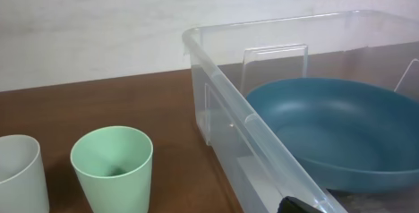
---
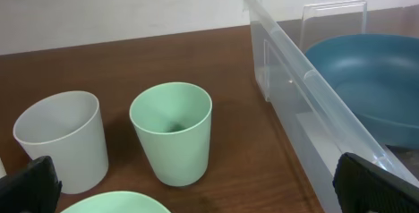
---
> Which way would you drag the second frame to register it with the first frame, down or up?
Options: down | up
down
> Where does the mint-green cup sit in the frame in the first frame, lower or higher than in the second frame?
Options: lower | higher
lower
